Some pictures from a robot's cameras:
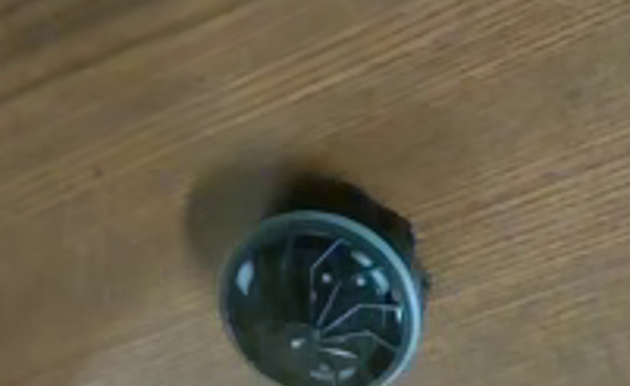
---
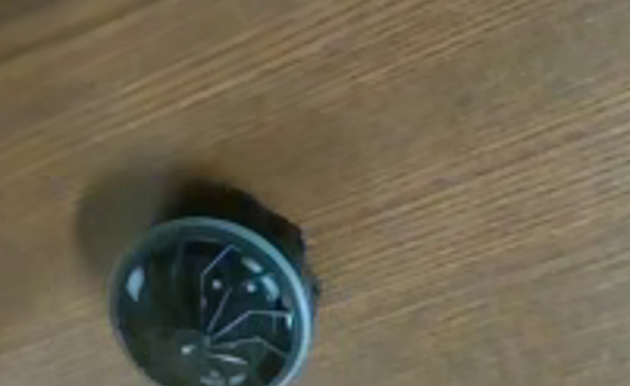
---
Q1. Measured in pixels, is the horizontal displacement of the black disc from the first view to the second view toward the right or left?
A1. Left.

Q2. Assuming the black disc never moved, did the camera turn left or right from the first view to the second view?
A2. Right.

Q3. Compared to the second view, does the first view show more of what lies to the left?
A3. Yes.

